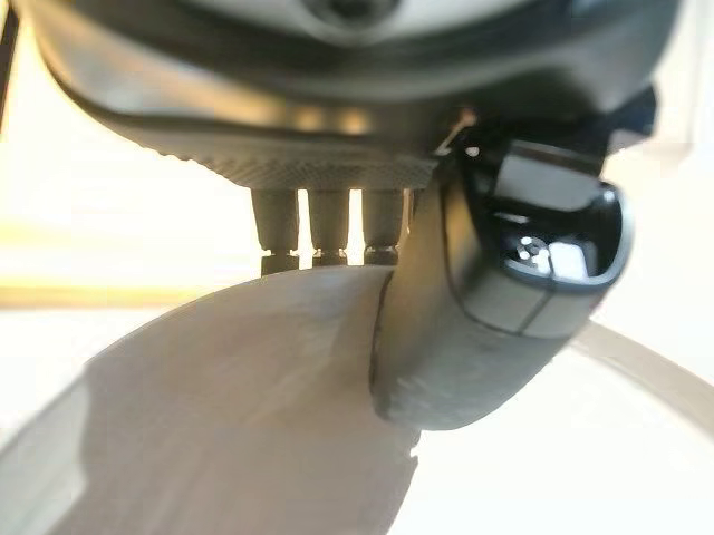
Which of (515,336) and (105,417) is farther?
(105,417)

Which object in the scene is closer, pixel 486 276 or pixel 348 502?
pixel 486 276

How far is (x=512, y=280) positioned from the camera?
4.9 cm

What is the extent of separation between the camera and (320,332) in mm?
100

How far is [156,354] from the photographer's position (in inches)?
3.76

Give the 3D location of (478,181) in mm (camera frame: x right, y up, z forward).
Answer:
(17, 16, 54)

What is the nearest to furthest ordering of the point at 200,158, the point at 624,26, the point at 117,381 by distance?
1. the point at 624,26
2. the point at 200,158
3. the point at 117,381

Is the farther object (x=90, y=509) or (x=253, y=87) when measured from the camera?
(x=90, y=509)

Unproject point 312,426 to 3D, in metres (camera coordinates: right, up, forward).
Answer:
(-0.017, -0.042, 0.099)

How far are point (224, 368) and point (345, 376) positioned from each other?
3.5 cm

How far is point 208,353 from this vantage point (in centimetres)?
9.7

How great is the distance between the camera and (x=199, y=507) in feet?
0.285

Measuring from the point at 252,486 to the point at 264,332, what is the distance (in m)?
0.041

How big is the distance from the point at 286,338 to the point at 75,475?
0.059m

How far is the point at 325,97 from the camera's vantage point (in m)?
0.053

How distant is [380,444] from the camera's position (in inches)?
4.02

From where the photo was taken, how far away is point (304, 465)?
95 mm

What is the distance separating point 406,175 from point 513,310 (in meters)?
0.039

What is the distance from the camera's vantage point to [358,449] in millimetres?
99

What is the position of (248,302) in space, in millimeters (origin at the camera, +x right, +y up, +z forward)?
(-35, -6, 97)

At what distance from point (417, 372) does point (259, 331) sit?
0.158ft

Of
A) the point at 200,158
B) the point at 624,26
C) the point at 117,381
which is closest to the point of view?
the point at 624,26
